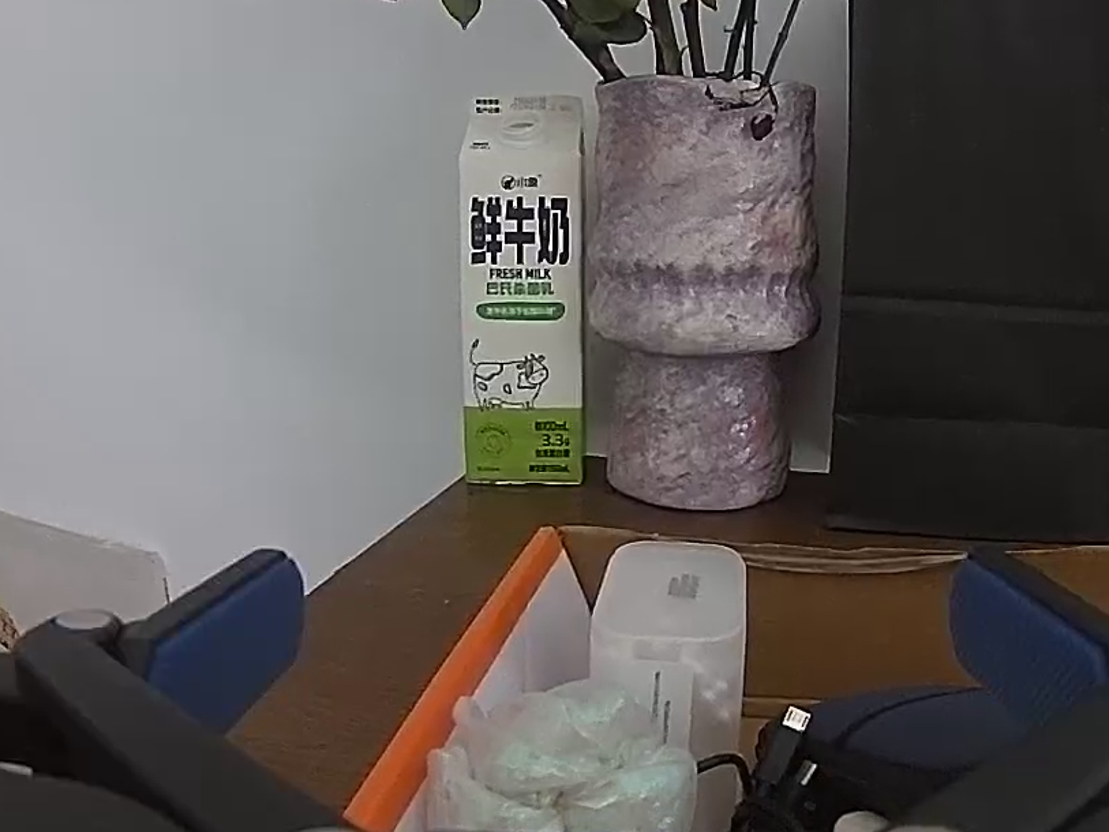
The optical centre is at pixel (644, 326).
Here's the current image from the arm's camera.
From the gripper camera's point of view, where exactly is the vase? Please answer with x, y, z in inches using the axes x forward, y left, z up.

(21.4, -1.5, 0.7)

